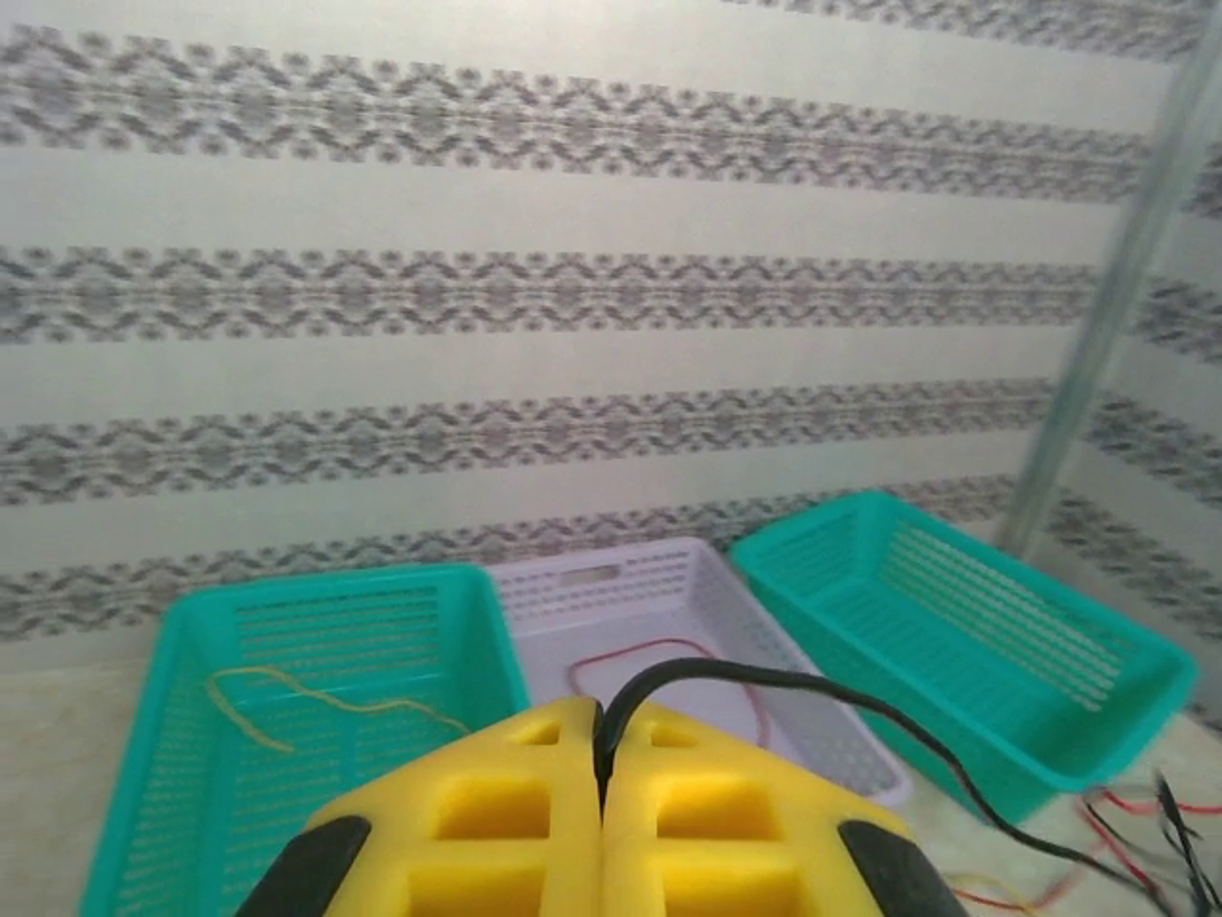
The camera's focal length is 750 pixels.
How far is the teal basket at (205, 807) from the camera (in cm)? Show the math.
True size: about 32.1 cm
Opposite edges: (103, 829), (474, 568)
Apparent size = sqrt((474 - 103)^2 + (829 - 568)^2) = 454 px
Depth = focal length * true size / apparent size = 750 * 32.1 / 454 = 53.0 cm
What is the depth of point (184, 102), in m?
0.503
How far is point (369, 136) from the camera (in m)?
0.550
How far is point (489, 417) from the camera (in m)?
0.689
